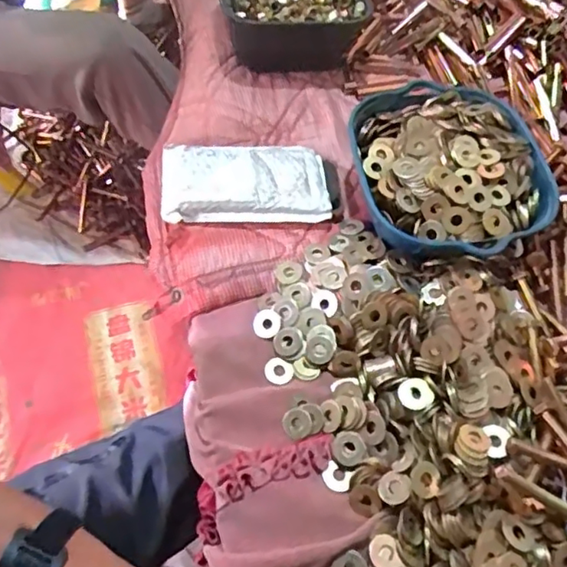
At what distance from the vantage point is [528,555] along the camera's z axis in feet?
1.41

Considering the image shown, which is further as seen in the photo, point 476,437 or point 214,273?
point 214,273

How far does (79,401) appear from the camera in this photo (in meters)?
0.94

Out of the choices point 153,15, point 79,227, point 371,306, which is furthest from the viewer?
point 153,15

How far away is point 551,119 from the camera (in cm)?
68.8

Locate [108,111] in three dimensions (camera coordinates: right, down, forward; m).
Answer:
(-0.248, -0.244, 0.807)

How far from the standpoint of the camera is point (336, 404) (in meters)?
0.49

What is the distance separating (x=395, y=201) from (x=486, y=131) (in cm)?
13.3

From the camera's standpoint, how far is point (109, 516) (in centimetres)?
54.1

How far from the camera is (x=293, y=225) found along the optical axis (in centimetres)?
56.8

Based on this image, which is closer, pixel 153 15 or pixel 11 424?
pixel 11 424

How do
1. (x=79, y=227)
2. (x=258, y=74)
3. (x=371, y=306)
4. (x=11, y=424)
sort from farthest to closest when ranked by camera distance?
1. (x=79, y=227)
2. (x=11, y=424)
3. (x=258, y=74)
4. (x=371, y=306)

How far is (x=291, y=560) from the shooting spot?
17.08 inches

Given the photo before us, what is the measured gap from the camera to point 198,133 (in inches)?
24.98

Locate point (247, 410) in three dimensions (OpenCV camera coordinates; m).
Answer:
(-0.031, 0.105, 0.496)

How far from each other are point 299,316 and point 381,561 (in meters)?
0.20

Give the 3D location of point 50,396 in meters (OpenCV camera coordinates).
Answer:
(-0.372, 0.179, 0.944)

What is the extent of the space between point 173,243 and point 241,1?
0.29 m

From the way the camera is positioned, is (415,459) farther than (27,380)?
No

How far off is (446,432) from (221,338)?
0.20m

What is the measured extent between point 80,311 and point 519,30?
803mm

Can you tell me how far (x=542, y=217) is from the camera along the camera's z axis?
53.1 centimetres

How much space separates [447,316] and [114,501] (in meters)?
0.34
